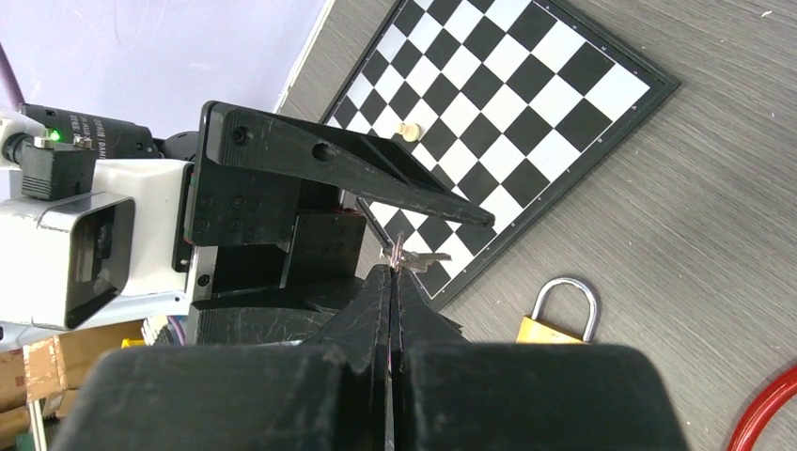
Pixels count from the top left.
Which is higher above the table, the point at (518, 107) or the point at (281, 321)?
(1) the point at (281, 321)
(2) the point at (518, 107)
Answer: 1
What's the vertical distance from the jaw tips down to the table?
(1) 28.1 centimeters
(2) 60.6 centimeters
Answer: 1
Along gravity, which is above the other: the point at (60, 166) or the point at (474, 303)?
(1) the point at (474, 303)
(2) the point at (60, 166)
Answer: 2
